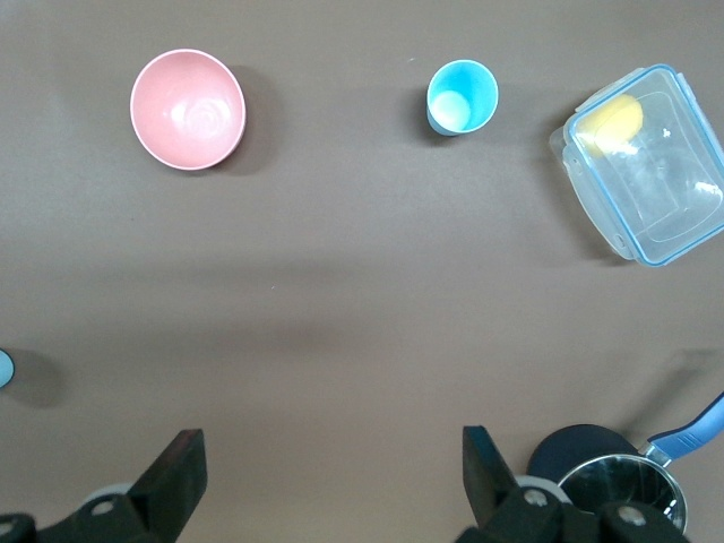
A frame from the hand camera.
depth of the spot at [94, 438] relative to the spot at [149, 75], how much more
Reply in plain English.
The gap is 111 mm.
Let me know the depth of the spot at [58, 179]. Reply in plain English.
The spot at [58, 179] sits about 562 mm away.
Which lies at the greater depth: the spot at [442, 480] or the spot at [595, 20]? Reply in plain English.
The spot at [442, 480] lies farther out.
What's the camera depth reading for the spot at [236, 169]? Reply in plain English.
556 mm from the camera.
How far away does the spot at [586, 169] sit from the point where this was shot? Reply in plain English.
The depth is 487 mm.
